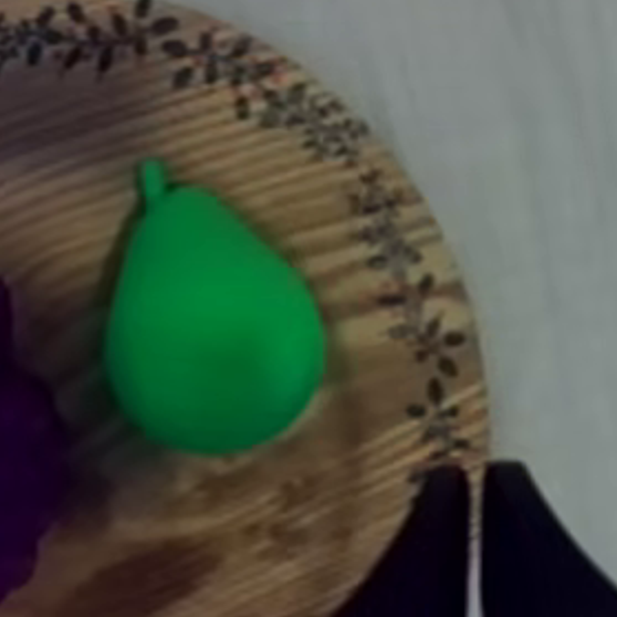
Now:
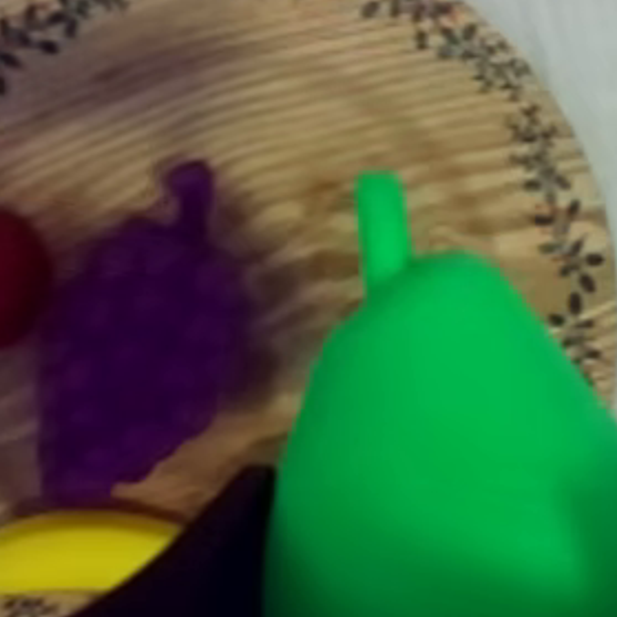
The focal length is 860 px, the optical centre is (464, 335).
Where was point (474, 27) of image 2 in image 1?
[301, 87]
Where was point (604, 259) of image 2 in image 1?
[466, 338]
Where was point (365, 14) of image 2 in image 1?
[178, 83]
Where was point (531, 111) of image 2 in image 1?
[372, 177]
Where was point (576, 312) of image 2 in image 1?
[437, 401]
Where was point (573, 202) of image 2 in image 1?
[426, 276]
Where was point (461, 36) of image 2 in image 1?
[286, 99]
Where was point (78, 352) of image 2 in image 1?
out of view
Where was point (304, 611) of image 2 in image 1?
out of view
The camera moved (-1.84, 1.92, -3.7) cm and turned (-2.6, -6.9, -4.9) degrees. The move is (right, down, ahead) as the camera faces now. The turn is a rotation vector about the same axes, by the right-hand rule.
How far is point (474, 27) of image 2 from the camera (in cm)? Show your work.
In image 1: (301, 87)
Lens distortion: too large to triangulate
Depth by eye ~ 32.6 cm
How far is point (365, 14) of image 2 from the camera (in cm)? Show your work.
In image 1: (178, 83)
Lens distortion: too large to triangulate
Depth by eye ~ 31.4 cm
